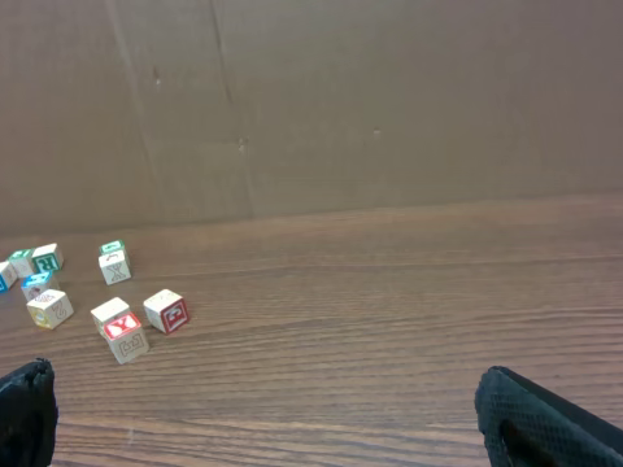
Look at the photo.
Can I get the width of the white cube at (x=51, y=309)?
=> My estimate is 1.7 inches.
